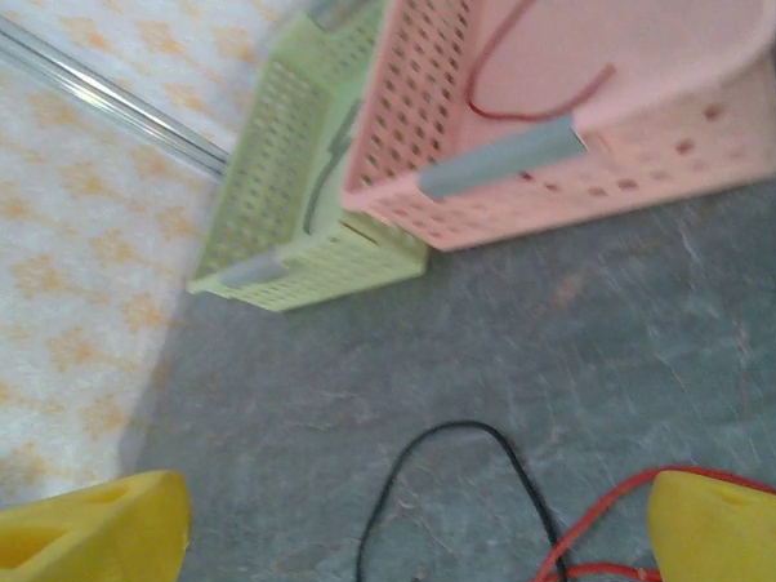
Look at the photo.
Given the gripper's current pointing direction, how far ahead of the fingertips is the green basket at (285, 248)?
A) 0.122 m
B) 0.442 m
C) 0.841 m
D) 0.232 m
D) 0.232 m
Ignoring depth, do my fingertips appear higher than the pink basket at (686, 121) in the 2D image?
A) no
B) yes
A) no
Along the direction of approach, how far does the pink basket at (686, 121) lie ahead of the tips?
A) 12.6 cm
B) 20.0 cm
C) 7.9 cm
A) 12.6 cm
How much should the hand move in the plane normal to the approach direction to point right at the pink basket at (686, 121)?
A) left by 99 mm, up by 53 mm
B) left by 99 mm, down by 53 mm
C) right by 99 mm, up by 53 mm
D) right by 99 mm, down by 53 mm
C) right by 99 mm, up by 53 mm
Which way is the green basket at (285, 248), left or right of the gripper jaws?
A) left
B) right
A) left
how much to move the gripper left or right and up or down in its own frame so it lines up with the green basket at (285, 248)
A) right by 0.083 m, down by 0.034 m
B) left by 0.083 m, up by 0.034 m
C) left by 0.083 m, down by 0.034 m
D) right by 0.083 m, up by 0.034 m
C) left by 0.083 m, down by 0.034 m
